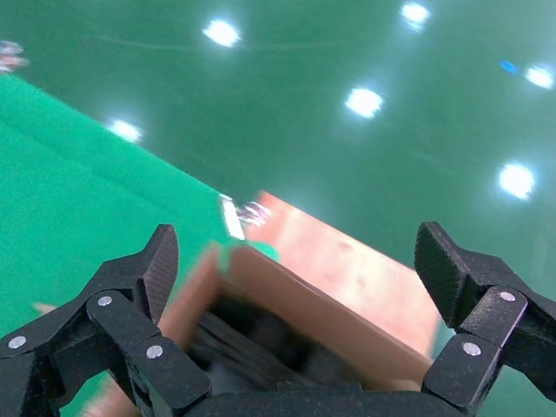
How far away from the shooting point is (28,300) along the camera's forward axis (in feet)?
1.60

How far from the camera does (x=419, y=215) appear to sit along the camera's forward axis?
1.957 ft

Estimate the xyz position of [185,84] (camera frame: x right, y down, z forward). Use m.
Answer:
(-0.154, -0.206, 0.631)

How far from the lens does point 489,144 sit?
0.66m

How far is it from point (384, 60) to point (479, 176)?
0.27m

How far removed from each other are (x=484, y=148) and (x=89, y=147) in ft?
2.12

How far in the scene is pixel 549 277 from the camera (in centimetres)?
58.4

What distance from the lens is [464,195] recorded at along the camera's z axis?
0.62 meters

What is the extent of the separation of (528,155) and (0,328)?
852 mm

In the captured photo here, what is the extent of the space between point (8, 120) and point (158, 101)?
22.4cm

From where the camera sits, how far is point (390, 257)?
1.858 ft

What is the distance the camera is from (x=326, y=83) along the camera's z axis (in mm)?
664

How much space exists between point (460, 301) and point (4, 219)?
59.3 cm

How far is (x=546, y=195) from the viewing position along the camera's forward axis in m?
0.64

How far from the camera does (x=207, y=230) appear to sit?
0.55 metres

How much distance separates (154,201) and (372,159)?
35.0cm

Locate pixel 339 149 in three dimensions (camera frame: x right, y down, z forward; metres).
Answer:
(0.100, -0.096, 0.622)

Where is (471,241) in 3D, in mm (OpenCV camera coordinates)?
(301, 52, 590)
